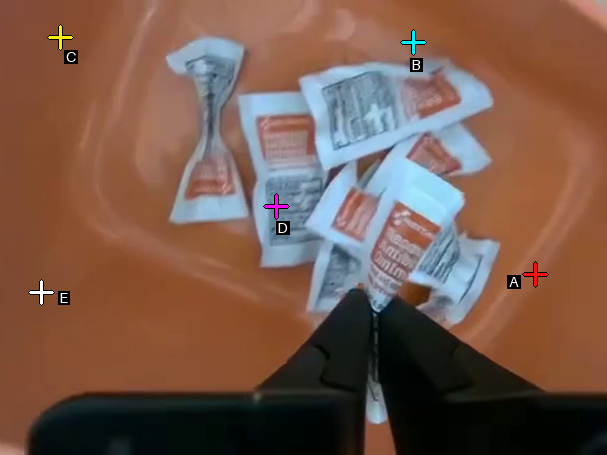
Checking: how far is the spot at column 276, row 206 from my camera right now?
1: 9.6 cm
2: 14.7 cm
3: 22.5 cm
2: 14.7 cm
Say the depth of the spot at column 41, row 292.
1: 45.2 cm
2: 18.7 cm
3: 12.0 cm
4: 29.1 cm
3: 12.0 cm
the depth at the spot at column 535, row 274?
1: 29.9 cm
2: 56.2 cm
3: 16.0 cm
3: 16.0 cm
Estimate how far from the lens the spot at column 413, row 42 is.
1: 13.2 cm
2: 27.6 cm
1: 13.2 cm
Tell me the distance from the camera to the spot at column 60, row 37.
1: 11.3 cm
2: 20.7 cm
1: 11.3 cm
